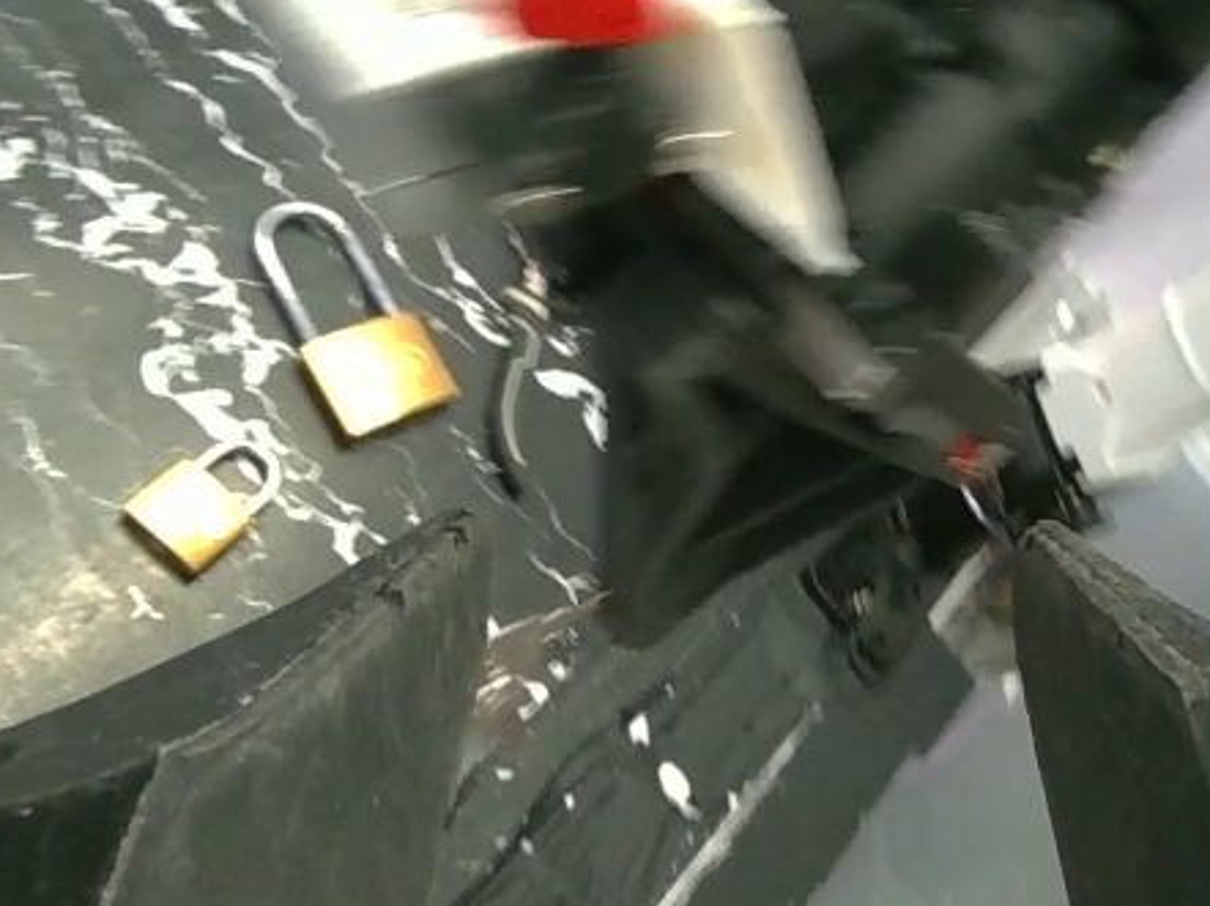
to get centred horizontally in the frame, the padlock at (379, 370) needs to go right.
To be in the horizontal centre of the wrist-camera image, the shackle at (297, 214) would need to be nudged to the right.
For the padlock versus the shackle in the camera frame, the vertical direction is down.
